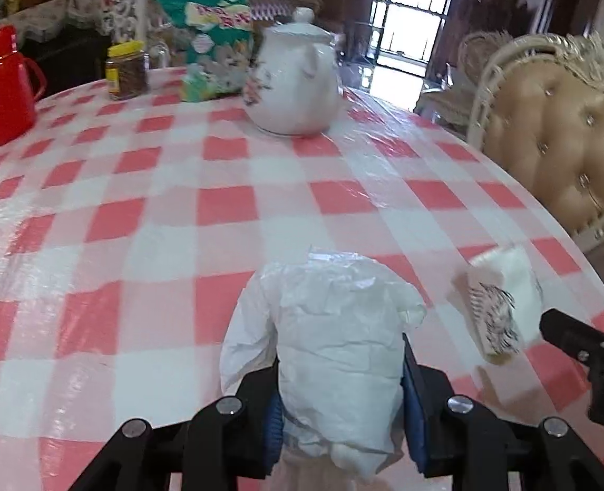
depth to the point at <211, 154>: 36.1 centimetres
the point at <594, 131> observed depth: 39.5 centimetres
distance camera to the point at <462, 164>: 40.9 centimetres
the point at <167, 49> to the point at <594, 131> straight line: 266.3 centimetres
